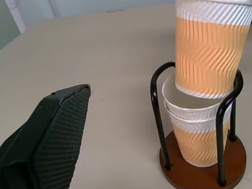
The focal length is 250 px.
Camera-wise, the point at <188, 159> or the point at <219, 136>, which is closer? point at <219, 136>
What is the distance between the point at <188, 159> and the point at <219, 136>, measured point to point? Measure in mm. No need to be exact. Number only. 74
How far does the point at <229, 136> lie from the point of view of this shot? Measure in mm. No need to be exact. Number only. 289
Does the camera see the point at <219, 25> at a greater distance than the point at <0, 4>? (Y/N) N
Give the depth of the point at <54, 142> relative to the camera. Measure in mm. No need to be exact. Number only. 72
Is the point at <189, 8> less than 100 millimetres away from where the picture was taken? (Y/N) N
